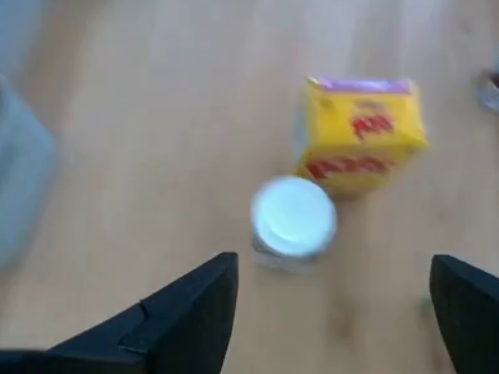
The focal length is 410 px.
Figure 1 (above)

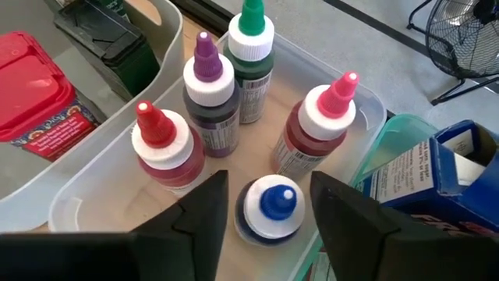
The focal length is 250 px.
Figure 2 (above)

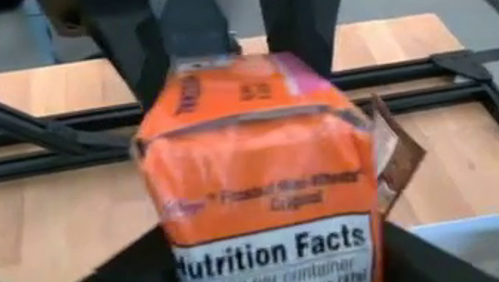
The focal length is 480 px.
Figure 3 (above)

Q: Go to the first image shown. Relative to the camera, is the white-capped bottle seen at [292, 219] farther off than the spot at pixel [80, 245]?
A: Nope.
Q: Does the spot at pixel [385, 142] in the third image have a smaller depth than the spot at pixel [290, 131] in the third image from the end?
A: Nope.
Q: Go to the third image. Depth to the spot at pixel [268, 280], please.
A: 3 inches.
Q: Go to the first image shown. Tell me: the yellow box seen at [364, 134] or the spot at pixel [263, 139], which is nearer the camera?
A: The yellow box seen at [364, 134].
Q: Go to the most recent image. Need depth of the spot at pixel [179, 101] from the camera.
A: 3 inches.
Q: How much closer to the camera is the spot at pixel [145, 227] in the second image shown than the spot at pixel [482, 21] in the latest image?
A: 85 inches.
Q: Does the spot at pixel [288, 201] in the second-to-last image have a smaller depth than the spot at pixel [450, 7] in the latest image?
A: Yep.
